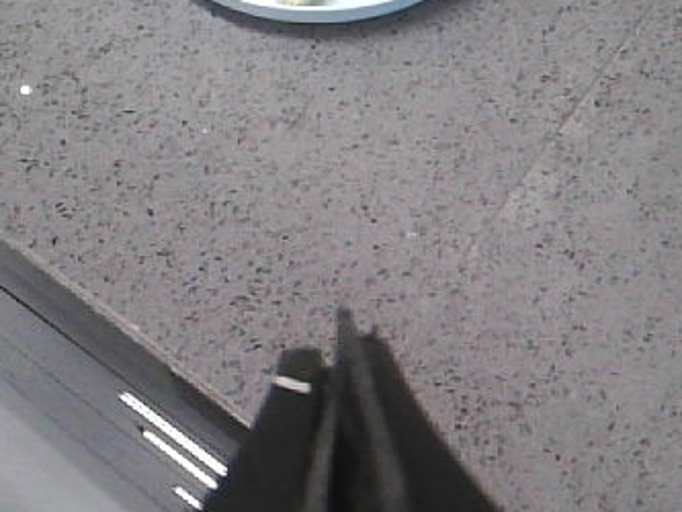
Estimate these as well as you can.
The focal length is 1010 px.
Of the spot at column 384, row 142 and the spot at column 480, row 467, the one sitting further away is the spot at column 384, row 142.
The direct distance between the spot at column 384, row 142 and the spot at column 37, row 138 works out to 13.1 cm.
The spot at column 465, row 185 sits 37.2 cm from the camera.
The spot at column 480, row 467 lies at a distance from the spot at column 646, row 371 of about 6.5 cm.
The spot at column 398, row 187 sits 37.1 cm from the camera.
